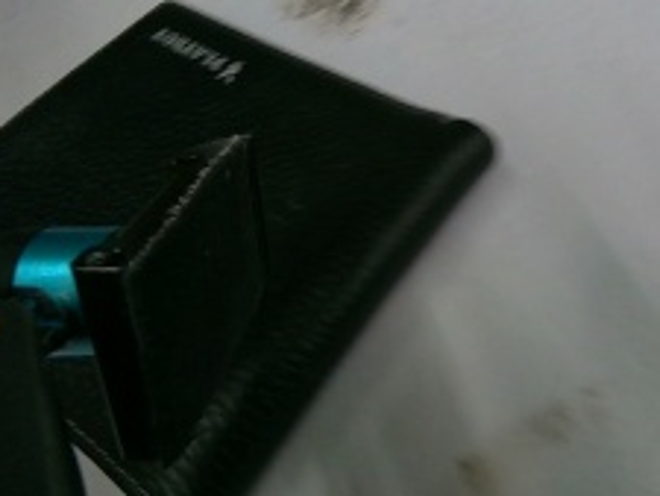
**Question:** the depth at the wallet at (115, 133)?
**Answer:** 17 cm

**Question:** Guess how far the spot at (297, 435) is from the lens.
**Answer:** 13 cm

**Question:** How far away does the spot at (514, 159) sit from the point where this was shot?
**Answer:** 15 cm

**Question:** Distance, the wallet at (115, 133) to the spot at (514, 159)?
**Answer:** 10 cm

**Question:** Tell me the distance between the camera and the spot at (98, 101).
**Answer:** 18 cm

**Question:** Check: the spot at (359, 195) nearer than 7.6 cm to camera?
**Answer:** Nope

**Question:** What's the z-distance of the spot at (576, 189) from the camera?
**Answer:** 14 cm

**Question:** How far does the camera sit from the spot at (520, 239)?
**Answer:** 14 cm

